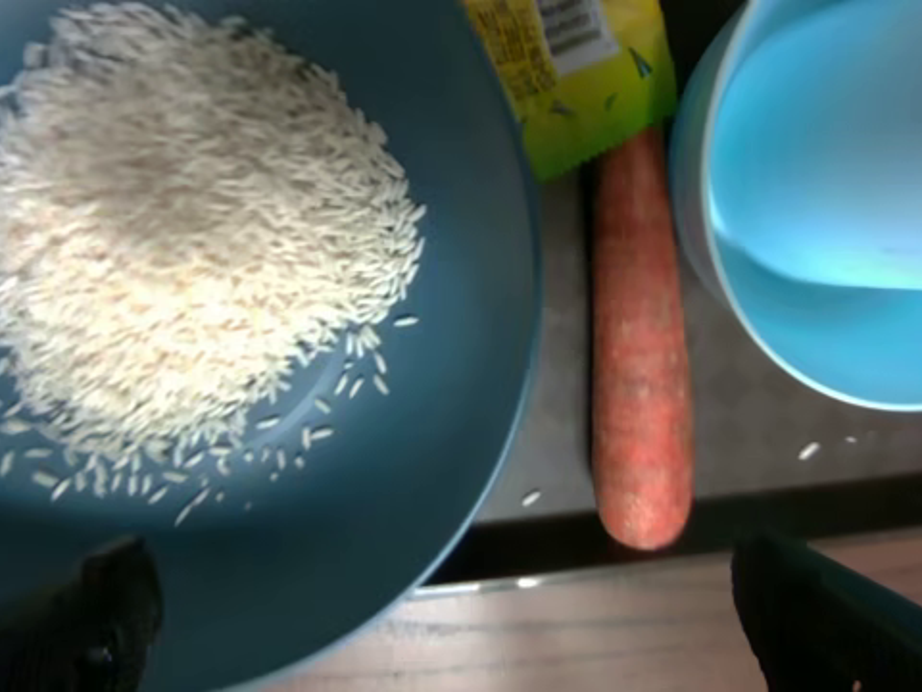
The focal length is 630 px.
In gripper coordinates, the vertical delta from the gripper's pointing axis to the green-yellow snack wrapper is 2.8 inches up.
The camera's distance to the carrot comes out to 6.6 inches.
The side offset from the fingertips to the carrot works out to 2.1 inches to the right.
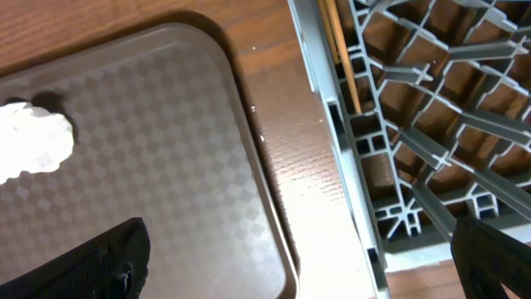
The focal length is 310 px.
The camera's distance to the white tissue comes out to 10.9 inches.
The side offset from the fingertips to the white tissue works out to 9.2 inches to the left.
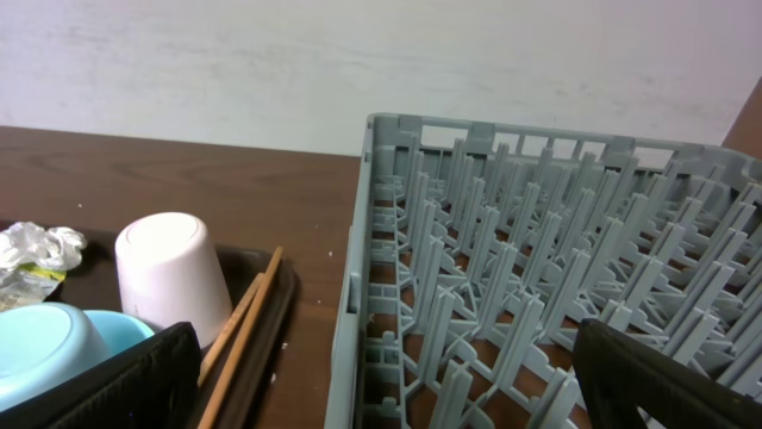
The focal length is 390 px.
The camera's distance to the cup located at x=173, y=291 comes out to 9.9 inches.
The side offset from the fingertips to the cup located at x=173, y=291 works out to 5.3 inches to the left.
